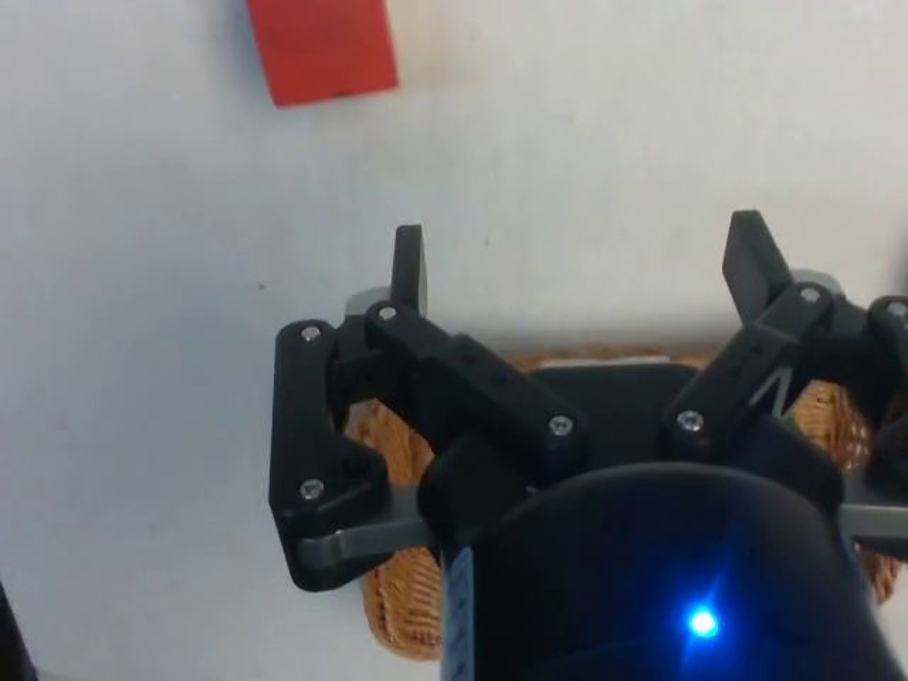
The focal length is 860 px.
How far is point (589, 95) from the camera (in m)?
0.387
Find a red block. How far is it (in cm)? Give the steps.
Position in the image: (321, 51)
Opposite edges: (260, 55), (390, 34)
Span in the image = √((390 − 260)² + (55 − 34)²) = 132 px
Physical span ≈ 4.8 cm
Depth = focal length × physical span / span in the image = 860 × 4.8 / 132 = 31.3 cm
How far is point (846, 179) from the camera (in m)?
0.419
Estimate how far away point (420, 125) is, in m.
0.388
